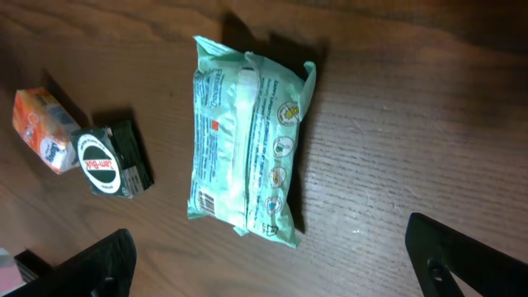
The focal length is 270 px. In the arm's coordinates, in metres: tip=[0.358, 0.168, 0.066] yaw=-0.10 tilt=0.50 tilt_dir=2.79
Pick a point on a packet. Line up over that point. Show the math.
Packet: pixel (247, 148)
Going straight down, the gripper lands at: (322, 172)
Offset right in the image: about -0.033 m
Offset up in the image: about 0.018 m
Image right, in the arm's axes = (cos(yaw), sin(yaw)) = (cos(-0.10), sin(-0.10)) = (0.995, -0.100)
Image up, in the arm's axes = (-sin(yaw), cos(yaw)) = (0.100, 0.995)
Move = offset right * image right + offset up * image up = -0.033 * (0.995, -0.100) + 0.018 * (0.100, 0.995) = (-0.031, 0.021) m
Target = tip + move = (0.358, 0.168) + (-0.031, 0.021) = (0.327, 0.189) m
Length of the move = sqrt((-0.031)^2 + 0.021^2) = 0.037 m
Lined up to begin with (within 0.02 m)? 0.037 >= 0.02, so no
